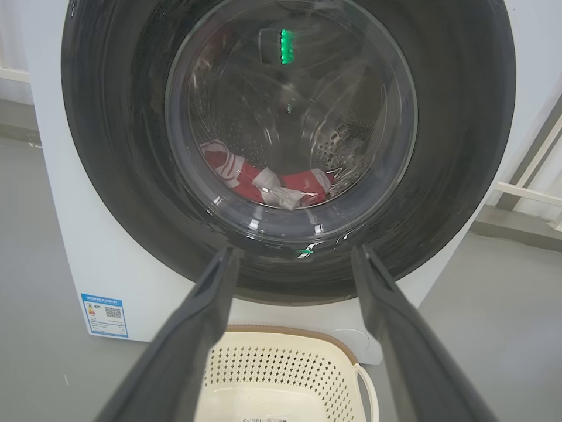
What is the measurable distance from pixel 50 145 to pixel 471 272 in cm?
117.7

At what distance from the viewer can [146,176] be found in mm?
360

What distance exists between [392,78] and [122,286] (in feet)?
1.675

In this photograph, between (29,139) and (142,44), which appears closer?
(142,44)

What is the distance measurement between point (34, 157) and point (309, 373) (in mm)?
1134

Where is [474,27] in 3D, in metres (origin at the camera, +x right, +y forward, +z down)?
(0.182, 0.246, -0.174)

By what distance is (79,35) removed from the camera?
264 mm

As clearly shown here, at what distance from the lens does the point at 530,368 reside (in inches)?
26.35

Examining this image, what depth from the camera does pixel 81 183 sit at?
39.1cm

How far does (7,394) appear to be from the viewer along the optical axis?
46.9 centimetres

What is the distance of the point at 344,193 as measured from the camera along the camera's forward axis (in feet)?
1.516

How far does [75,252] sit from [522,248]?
4.889 ft

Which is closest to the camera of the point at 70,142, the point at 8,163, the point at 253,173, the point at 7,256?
the point at 70,142

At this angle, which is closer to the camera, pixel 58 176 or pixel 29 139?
pixel 58 176

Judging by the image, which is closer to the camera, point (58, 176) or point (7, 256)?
point (58, 176)

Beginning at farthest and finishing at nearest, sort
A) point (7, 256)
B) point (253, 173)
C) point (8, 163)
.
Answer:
point (8, 163) → point (7, 256) → point (253, 173)

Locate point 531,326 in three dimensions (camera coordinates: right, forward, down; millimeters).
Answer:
(756, 795, 351)

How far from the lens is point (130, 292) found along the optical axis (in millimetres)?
500

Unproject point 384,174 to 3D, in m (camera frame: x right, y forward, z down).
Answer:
(0.143, 0.383, -0.050)

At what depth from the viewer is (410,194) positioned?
1.156ft

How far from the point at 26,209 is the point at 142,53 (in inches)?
30.90

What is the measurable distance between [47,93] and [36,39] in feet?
0.182

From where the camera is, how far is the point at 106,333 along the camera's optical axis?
1.854 feet
